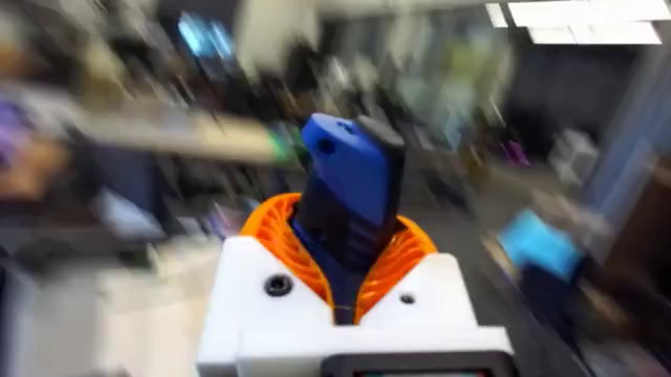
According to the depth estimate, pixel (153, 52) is 4.71 m from the camera.
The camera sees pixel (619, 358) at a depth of 2.38 m.
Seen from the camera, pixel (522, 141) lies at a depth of 5.18 m.
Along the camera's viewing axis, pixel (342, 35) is 5.50 m out.
